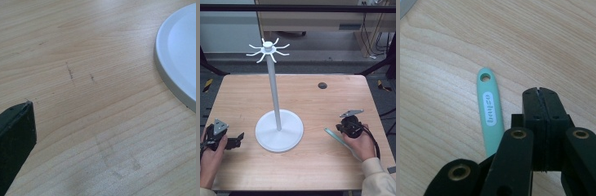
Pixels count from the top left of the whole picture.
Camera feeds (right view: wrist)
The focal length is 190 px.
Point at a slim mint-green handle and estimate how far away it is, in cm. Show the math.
Location: (489, 112)
Endpoints: (479, 113), (501, 110)
Size in the image = √((501 − 479)² + (113 − 110)²) = 22 px
Physical size ≈ 1.5 cm
Distance from the camera = focal length × physical size ÷ size in the image = 190 × 1.5 ÷ 22 = 13.0 cm
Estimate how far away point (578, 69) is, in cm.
14.5
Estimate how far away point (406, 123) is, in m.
0.127
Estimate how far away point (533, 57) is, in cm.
14.8
